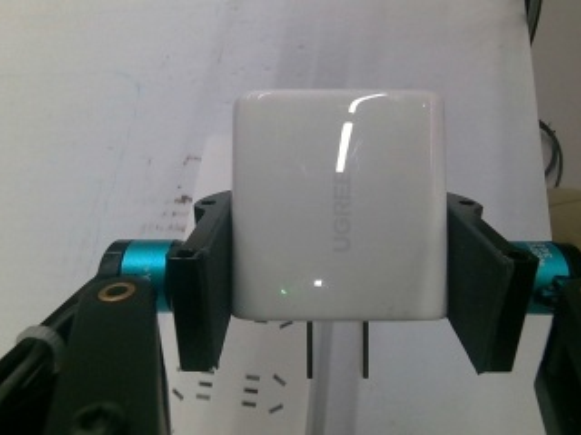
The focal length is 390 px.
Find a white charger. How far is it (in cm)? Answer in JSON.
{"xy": [338, 211], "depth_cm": 9.4}
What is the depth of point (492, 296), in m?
0.08
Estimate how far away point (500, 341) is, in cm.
8.0
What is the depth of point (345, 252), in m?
0.09
